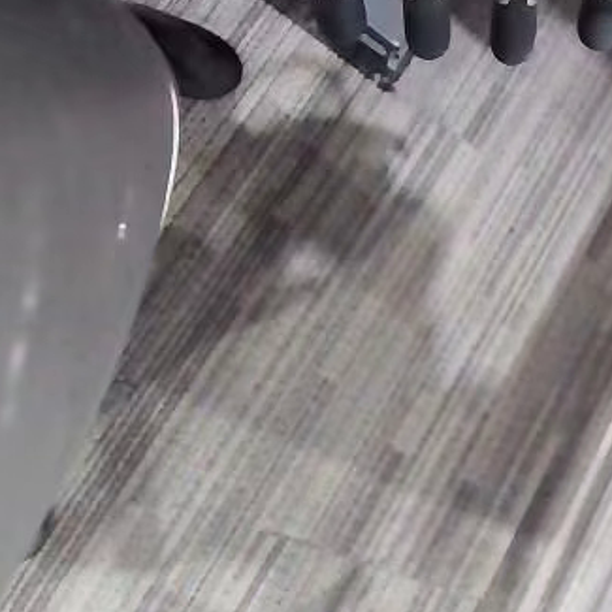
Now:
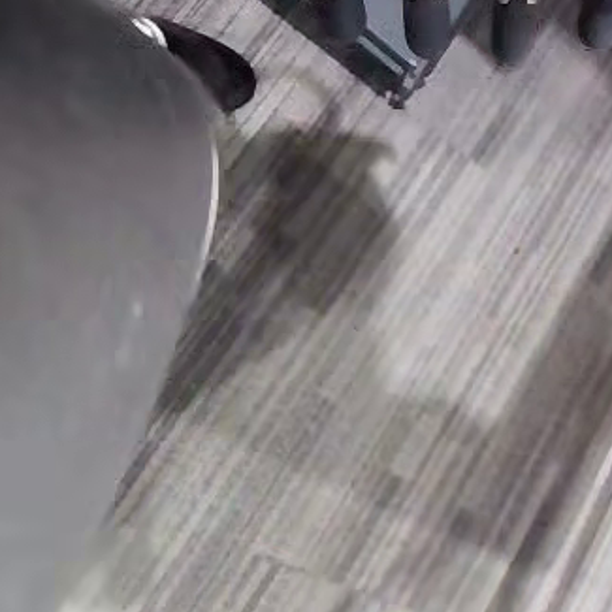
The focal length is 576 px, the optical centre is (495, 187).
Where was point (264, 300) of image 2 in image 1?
[261, 283]
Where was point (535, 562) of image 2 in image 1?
[539, 531]
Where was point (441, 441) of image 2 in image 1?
[442, 416]
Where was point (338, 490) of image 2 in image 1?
[340, 466]
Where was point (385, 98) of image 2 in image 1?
[373, 81]
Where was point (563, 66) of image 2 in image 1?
[555, 45]
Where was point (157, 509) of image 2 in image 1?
[164, 488]
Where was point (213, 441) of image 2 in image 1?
[215, 422]
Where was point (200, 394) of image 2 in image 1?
[200, 376]
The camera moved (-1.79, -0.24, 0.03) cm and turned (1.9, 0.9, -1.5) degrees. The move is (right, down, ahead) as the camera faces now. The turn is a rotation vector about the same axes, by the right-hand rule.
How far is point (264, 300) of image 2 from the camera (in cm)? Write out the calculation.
Same point in image 1: (261, 283)
Lens distortion: small
Corrected for the turn = (261, 283) rotated by (-1.9, -0.9, 1.5) degrees = (246, 297)
Disparity in x = 246 − 264 = -18 px
Pixels from centre = 246 − 495 = -249 px
Depth = (focal length × move right − pixels from centre × move ahead) / disparity = (576 × (-1.79) − (-249) × 0.03) / (-18) = (-1031.04 − (-7.47)) / (-18) = -1023.57 / (-18) = 56.9 cm
